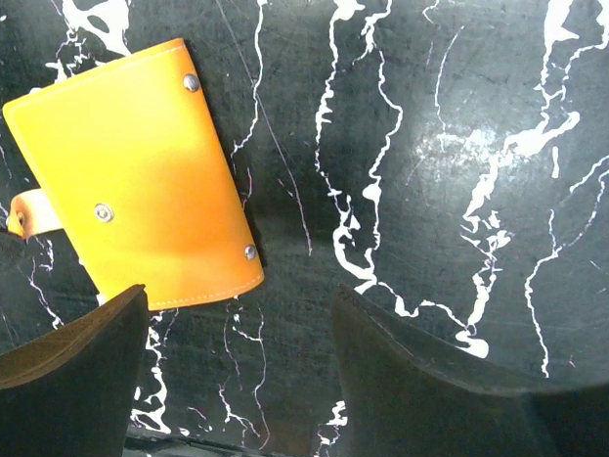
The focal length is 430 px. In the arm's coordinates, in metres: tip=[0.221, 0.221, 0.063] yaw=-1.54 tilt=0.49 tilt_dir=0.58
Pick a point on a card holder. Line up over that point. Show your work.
Card holder: pixel (135, 180)
Spot straight below the gripper: (266, 235)
Offset right in the image ≈ -0.050 m
Offset up in the image ≈ 0.029 m
Image right, in the arm's axes = (cos(yaw), sin(yaw)) = (cos(-1.54), sin(-1.54)) = (0.031, -1.000)
Image up, in the arm's axes = (-sin(yaw), cos(yaw)) = (1.000, 0.031)
Move = offset right * image right + offset up * image up = -0.050 * (0.031, -1.000) + 0.029 * (1.000, 0.031) = (0.027, 0.051) m
Goal = tip + move = (0.221, 0.221) + (0.027, 0.051) = (0.248, 0.272) m
Length of the move = sqrt(0.027^2 + 0.051^2) = 0.058 m
Lined up already (within 0.02 m)? 0.058 >= 0.02, so no
